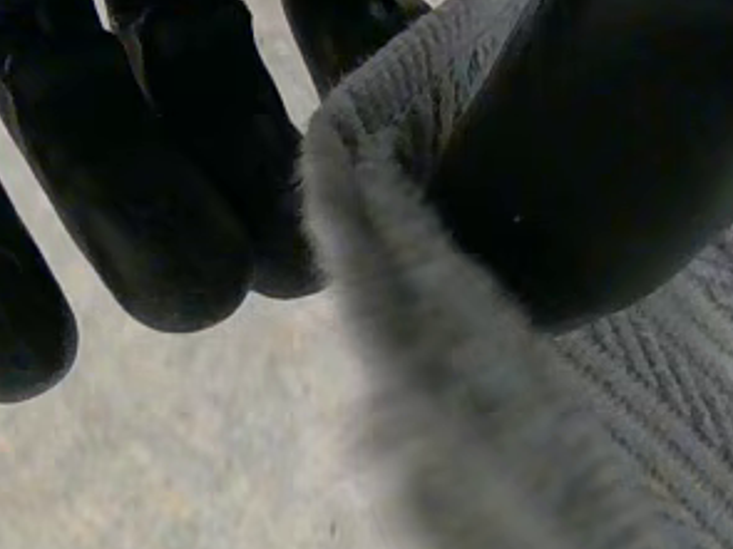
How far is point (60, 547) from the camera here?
0.604 meters

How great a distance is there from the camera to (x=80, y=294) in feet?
2.074

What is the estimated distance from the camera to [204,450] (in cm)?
64.1

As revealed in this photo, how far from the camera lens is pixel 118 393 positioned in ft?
2.066

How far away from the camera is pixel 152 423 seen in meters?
0.633

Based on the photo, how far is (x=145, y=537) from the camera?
2.036ft
